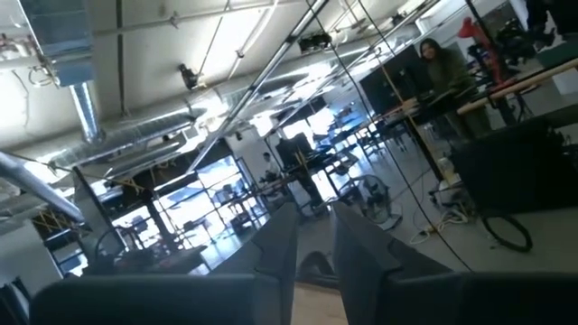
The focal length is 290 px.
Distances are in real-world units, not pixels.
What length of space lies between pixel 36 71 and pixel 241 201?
308.5cm

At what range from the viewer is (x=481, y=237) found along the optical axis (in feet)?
6.742

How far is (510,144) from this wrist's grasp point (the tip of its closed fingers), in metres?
2.454

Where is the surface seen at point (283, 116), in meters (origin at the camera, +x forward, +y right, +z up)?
(5.202, -0.062, 0.838)

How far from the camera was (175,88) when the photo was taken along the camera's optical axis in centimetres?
433.0

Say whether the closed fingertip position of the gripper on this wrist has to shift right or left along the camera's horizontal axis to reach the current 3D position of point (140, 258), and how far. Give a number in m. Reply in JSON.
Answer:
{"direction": "left", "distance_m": 0.329}

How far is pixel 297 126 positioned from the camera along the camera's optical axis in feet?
16.601

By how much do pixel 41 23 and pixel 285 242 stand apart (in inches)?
103.45

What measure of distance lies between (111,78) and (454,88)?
3.574 meters

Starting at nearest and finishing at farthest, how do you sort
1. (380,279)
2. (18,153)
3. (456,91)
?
(380,279) < (456,91) < (18,153)

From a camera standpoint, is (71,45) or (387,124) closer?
(71,45)

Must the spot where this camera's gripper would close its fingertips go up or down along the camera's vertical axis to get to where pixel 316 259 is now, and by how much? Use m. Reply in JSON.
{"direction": "down", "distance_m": 0.234}

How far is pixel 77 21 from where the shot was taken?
2.035 metres

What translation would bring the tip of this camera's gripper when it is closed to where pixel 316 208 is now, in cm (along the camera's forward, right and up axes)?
(484.0, 49.2, -73.3)

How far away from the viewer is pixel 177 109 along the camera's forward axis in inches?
180.28

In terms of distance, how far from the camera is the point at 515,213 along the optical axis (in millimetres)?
2105

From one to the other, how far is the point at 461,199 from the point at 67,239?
5292mm

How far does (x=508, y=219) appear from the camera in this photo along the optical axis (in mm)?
1763

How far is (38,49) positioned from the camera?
2170mm

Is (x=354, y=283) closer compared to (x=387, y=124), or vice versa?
(x=354, y=283)

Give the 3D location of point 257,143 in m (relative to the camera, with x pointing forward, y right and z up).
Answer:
(5.181, -0.507, 0.358)

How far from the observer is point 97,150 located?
411.2 centimetres

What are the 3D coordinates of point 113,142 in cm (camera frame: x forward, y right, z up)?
(422.5, -250.8, 32.1)

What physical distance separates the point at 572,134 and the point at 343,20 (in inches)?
124.31

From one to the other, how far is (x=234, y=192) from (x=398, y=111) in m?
3.022

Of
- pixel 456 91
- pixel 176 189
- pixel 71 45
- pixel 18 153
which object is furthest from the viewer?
pixel 176 189
